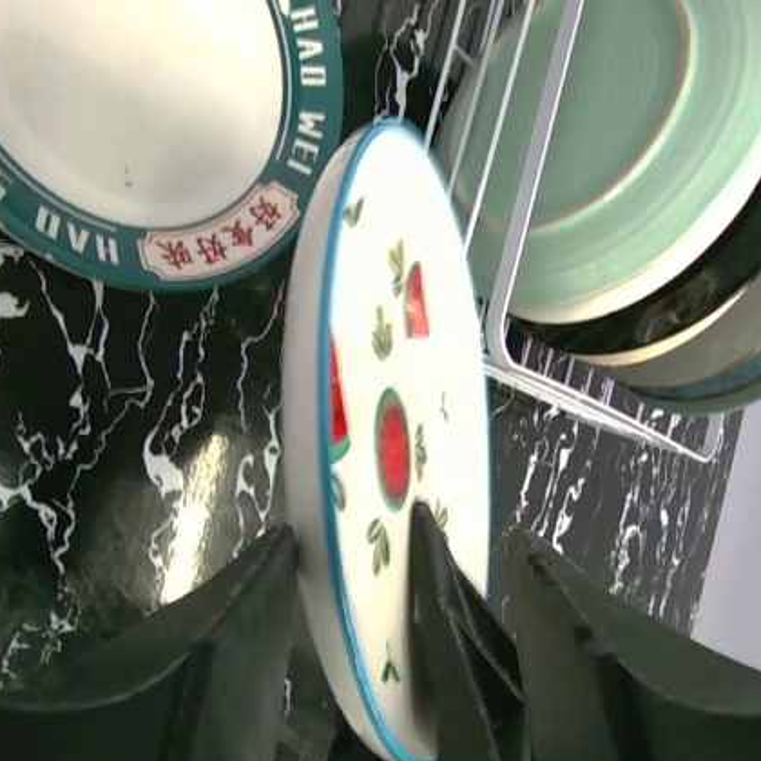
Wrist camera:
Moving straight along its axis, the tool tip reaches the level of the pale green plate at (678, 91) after 9.2 inches.
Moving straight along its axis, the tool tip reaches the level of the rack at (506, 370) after 7.3 inches.
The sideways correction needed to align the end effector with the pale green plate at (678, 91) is 4.5 inches right.
